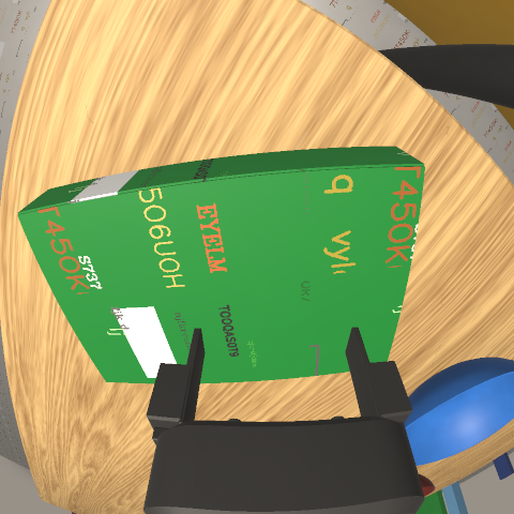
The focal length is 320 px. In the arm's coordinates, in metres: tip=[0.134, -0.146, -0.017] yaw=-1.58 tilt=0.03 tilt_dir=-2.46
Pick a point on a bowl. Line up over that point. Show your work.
Bowl: pixel (467, 409)
Where the gripper would land: (274, 319)
Offset right in the image ≈ 0.239 m
Offset up in the image ≈ -0.186 m
Image right, in the arm's axes = (cos(yaw), sin(yaw)) = (cos(-1.58), sin(-1.58)) = (-0.009, -1.000)
Image up, in the arm's axes = (-sin(yaw), cos(yaw)) = (1.000, -0.009)
Move = offset right × image right + offset up × image up = 0.239 × (-0.009, -1.000) + (-0.186) × (1.000, -0.009) = (-0.188, -0.237) m
New position = tip + move = (0.134, -0.146) + (-0.188, -0.237) = (-0.054, -0.383) m
Length of the move = √((-0.188)² + (-0.237)²) = 0.303 m
Already lined up (within 0.02 m)? 0.303 ≥ 0.02, so no
